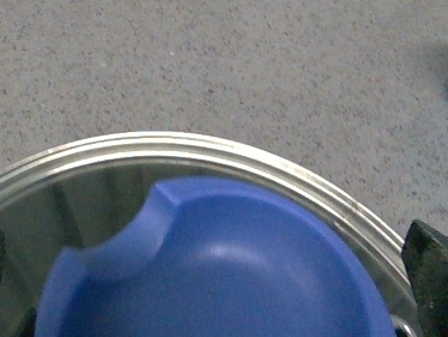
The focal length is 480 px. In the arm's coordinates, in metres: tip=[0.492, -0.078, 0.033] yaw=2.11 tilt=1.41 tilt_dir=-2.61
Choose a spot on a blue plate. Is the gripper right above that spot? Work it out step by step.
Blue plate: pixel (225, 311)
Going straight down, the gripper lands at: (203, 234)
Error right in the image ≈ 0.003 m
Error up in the image ≈ -0.019 m
Image right, in the arm's axes = (cos(yaw), sin(yaw)) = (cos(2.11), sin(2.11)) = (-0.513, 0.858)
Image up, in the arm's axes = (-sin(yaw), cos(yaw)) = (-0.858, -0.513)
Move = error right × image right + error up × image up = 0.003 × (-0.513, 0.858) + (-0.019) × (-0.858, -0.513) = (0.015, 0.012) m
Target = tip + move = (0.492, -0.078) + (0.015, 0.012) = (0.507, -0.066) m
Length of the move = √(0.015² + 0.012²) = 0.019 m
Lined up (within 0.02 m)? 0.019 < 0.02, so yes
